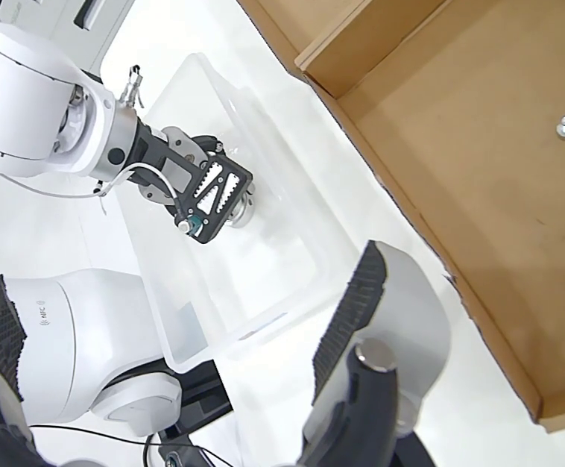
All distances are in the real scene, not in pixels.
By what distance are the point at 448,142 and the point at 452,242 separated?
0.273 ft

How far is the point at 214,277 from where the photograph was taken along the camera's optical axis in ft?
1.503

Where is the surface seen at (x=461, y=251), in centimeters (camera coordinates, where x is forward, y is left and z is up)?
(31.5, -13.7, -1.5)

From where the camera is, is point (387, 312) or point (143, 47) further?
point (143, 47)

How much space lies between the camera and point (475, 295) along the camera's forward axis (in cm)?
30.5

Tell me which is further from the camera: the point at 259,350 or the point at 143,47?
the point at 143,47

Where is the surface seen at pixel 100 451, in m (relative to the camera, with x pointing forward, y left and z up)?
(1.500, 0.865, -1.063)

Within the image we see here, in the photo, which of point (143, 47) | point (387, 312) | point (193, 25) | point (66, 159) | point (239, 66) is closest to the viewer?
point (387, 312)

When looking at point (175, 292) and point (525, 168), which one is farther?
point (175, 292)

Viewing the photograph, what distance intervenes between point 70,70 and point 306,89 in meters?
0.255

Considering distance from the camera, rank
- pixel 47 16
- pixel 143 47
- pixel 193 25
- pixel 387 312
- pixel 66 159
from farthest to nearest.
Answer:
1. pixel 47 16
2. pixel 143 47
3. pixel 193 25
4. pixel 66 159
5. pixel 387 312

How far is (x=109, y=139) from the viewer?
0.279 m

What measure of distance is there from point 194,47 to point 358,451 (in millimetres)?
591

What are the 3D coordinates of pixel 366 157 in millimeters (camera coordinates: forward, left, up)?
(311, -63, 60)

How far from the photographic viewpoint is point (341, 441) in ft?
0.220

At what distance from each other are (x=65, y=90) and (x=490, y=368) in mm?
388

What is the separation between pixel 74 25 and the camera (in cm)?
85.5

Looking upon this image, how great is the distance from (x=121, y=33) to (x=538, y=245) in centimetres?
74.6

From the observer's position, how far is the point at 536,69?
1.009 feet

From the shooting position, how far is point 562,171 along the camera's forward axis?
290 millimetres

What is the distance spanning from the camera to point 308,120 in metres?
0.414

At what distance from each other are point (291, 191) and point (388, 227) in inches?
4.45

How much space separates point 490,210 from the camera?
1.018ft
